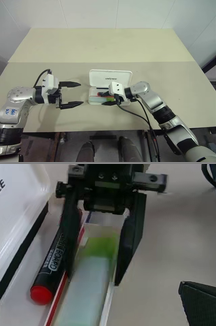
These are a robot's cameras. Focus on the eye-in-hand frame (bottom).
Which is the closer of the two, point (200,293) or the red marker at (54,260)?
Point (200,293) is closer.
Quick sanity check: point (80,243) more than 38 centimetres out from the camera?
No.
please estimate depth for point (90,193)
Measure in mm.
Point (90,193) sits about 227 millimetres away.
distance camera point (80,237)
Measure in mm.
About 251 millimetres.
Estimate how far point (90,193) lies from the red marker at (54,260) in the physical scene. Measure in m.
Around 0.062 metres, point to point.
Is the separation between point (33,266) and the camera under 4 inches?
No.
